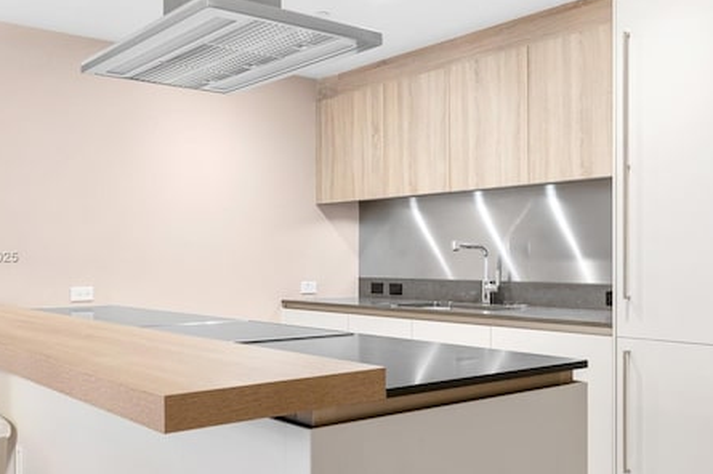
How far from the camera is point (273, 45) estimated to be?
2.44 metres

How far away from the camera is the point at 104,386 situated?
1356 mm

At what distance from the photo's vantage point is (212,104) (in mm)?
4694

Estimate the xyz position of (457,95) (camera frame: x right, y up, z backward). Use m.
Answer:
(0.56, 0.79, -4.27)

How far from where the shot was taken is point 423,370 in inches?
67.1

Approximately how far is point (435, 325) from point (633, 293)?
1067mm

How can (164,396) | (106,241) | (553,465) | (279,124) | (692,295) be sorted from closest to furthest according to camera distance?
(164,396) < (553,465) < (692,295) < (106,241) < (279,124)

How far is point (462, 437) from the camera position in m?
1.64

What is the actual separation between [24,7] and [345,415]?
3121mm

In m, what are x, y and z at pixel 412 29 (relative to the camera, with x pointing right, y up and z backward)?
(0.30, 1.12, -4.13)

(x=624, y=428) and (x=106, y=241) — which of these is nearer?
(x=624, y=428)

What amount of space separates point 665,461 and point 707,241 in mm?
880

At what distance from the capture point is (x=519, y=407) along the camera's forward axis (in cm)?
175

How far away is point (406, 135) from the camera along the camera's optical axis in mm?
4586

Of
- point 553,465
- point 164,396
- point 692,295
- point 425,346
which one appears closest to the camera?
point 164,396

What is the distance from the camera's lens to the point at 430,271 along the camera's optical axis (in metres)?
4.91

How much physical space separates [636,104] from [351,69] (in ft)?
7.43

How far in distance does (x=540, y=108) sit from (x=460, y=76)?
24.4 inches

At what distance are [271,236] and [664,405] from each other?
107 inches

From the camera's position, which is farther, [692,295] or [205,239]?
[205,239]

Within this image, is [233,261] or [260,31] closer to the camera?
[260,31]

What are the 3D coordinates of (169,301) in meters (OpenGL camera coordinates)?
(-1.13, -0.39, -4.48)

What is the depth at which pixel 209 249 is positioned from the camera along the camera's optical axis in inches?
184
